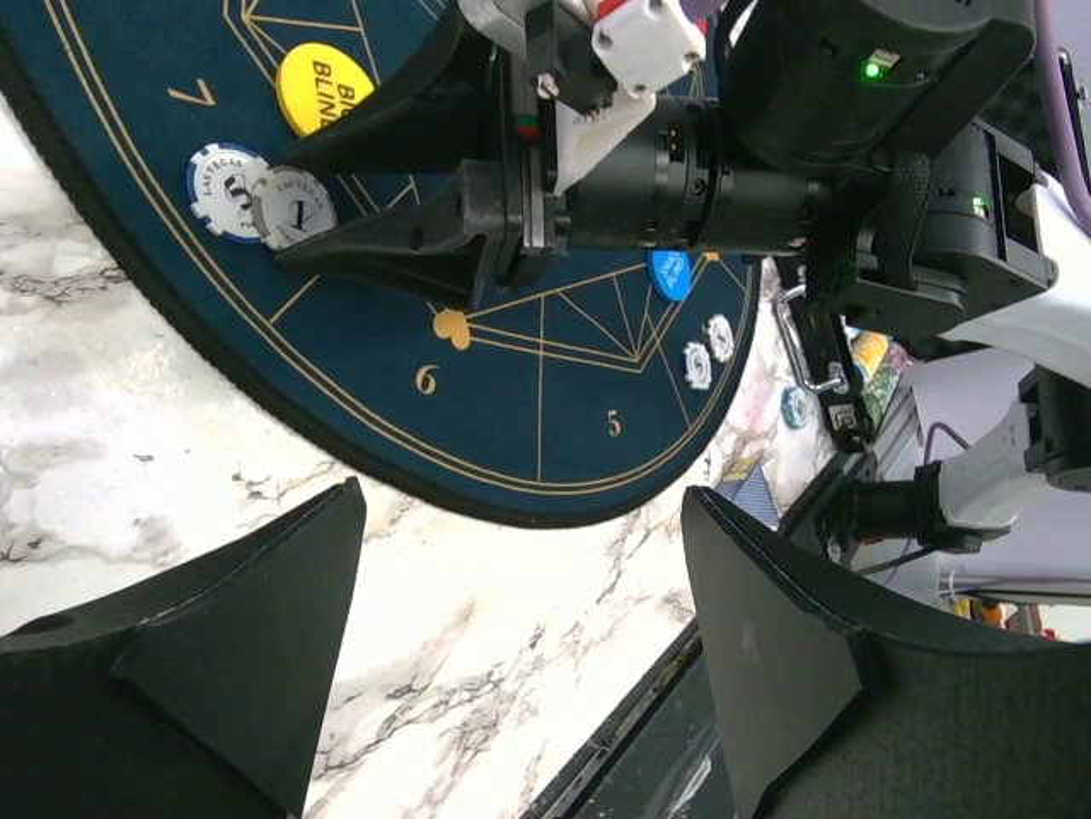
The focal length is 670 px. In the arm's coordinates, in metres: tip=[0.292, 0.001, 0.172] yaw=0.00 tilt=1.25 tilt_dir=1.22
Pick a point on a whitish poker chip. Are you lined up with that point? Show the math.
Whitish poker chip: at (222, 171)
Going straight down, the gripper lands at: (238, 531)
Error right in the picture ≈ -0.026 m
Error up in the picture ≈ 0.137 m
Picture right, in the arm's axes = (cos(yaw), sin(yaw)) = (cos(0.00), sin(0.00)) = (1.000, 0.000)
Picture up, in the arm's axes = (-sin(yaw), cos(yaw)) = (0.000, 1.000)
Move = error right × picture right + error up × picture up = -0.026 × (1.000, 0.000) + 0.137 × (0.000, 1.000) = (-0.026, 0.137) m
Goal = tip + move = (0.292, 0.001) + (-0.026, 0.137) = (0.266, 0.138) m
Distance to move = √((-0.026)² + 0.137²) = 0.139 m
Lined up (within 0.02 m)? 0.139 ≥ 0.02, so no
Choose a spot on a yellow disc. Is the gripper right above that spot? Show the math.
Yellow disc: at (319, 81)
Going straight down, the gripper lands at: (238, 531)
Error right in the picture ≈ 0.008 m
Error up in the picture ≈ 0.197 m
Picture right, in the arm's axes = (cos(yaw), sin(yaw)) = (cos(0.00), sin(0.00)) = (1.000, 0.000)
Picture up, in the arm's axes = (-sin(yaw), cos(yaw)) = (0.000, 1.000)
Move = error right × picture right + error up × picture up = 0.008 × (1.000, 0.000) + 0.197 × (0.000, 1.000) = (0.008, 0.197) m
Goal = tip + move = (0.292, 0.001) + (0.008, 0.197) = (0.300, 0.198) m
Distance to move = √(0.008² + 0.197²) = 0.197 m
Lined up (within 0.02 m)? 0.197 ≥ 0.02, so no
